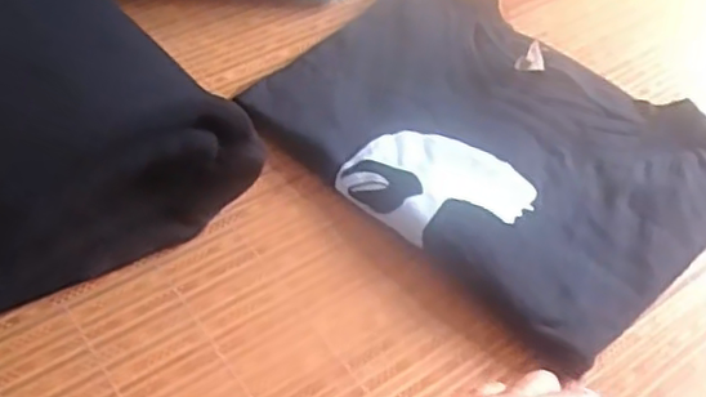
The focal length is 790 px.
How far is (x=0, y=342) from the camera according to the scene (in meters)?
0.456

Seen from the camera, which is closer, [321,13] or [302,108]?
[302,108]

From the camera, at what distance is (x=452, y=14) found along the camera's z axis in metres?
0.691

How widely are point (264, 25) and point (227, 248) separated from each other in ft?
0.788

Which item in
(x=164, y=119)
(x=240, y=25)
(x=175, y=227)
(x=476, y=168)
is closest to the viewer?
(x=164, y=119)

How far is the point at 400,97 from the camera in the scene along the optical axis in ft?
2.019

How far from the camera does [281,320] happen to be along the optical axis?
49.9cm

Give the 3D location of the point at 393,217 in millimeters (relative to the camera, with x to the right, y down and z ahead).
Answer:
(27, 12, 539)

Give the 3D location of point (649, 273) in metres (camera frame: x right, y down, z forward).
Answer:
(0.192, 0.048, 0.544)

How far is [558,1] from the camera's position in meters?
0.767

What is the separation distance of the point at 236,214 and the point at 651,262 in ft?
0.925

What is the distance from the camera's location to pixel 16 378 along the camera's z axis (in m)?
0.443

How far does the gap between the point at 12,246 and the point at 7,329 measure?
0.078 metres

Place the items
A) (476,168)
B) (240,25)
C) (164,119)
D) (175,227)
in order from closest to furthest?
(164,119)
(175,227)
(476,168)
(240,25)

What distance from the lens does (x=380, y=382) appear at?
483mm

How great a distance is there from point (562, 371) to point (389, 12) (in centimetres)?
34.0

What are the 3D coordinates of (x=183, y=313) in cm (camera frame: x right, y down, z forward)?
(-10.6, 7.2, 48.9)

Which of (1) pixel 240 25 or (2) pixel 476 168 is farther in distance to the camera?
(1) pixel 240 25

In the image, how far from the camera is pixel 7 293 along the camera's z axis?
1.448 feet

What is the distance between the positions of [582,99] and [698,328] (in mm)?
181

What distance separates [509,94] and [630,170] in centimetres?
10.2

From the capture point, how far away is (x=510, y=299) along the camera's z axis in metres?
0.519
